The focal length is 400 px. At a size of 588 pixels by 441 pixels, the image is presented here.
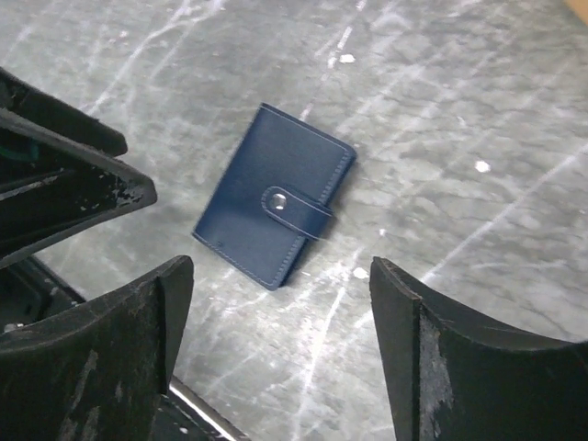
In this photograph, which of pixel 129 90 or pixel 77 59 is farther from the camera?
pixel 77 59

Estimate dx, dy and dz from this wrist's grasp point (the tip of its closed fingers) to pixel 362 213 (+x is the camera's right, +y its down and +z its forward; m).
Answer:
(0.048, -0.022, 0.102)

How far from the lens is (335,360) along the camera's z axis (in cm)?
24.9

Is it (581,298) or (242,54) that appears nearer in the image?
(581,298)

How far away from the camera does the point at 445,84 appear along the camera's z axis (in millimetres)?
241

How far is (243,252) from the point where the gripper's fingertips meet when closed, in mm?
116

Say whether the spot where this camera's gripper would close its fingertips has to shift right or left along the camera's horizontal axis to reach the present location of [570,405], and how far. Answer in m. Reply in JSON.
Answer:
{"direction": "right", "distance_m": 0.038}

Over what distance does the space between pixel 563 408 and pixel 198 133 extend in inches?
11.41

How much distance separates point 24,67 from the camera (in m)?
0.387

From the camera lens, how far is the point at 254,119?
10.66 inches

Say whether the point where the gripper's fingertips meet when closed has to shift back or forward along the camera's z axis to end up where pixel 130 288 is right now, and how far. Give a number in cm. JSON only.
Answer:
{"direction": "back", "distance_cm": 3.7}

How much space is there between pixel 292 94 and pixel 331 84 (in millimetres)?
28

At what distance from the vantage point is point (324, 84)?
0.270m

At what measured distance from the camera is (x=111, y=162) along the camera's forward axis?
0.165m

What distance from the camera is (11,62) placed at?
1.299 feet

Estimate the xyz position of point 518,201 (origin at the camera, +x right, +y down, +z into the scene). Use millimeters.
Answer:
(125, -10, 220)

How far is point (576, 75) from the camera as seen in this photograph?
0.708ft

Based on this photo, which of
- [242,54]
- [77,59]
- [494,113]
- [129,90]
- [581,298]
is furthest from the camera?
[77,59]

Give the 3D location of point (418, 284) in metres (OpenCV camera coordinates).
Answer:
(0.036, 0.018, 0.114)

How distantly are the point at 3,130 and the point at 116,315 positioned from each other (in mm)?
97

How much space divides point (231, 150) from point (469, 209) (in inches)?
6.52

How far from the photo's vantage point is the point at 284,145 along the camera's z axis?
0.846 feet

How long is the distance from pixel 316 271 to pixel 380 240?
4.6 cm

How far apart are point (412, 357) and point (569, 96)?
0.650 feet

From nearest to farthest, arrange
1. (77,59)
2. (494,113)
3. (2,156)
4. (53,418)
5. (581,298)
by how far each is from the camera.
(53,418) < (2,156) < (581,298) < (494,113) < (77,59)

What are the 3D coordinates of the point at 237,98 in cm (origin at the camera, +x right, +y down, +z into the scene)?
(-4.2, -9.0, 29.4)

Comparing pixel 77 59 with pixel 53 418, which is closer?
pixel 53 418
